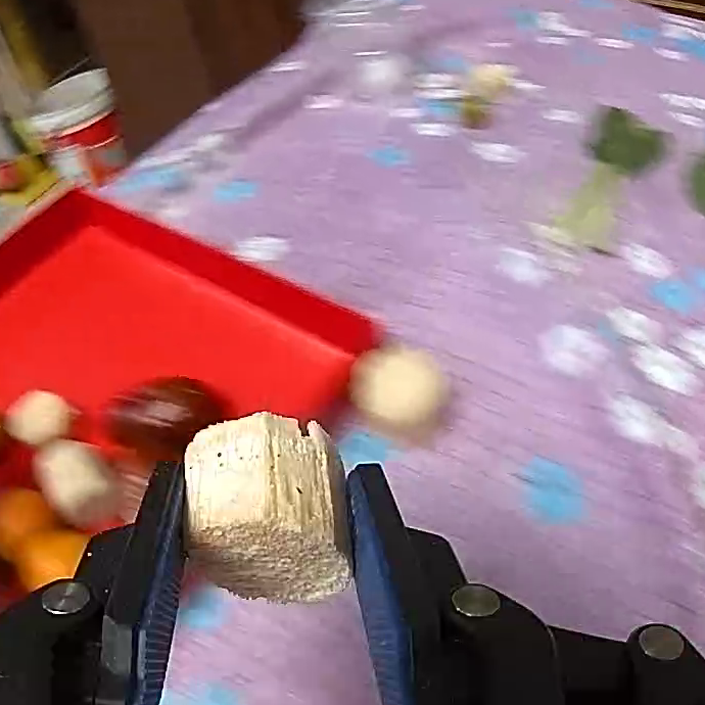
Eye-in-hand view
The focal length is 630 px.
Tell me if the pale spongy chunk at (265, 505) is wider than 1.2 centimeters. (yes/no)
Yes
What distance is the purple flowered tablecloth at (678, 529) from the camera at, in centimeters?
19.2 centimeters
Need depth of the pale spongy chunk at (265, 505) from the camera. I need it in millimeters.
102 millimeters
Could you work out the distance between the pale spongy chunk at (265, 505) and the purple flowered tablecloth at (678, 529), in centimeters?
19.0 centimeters
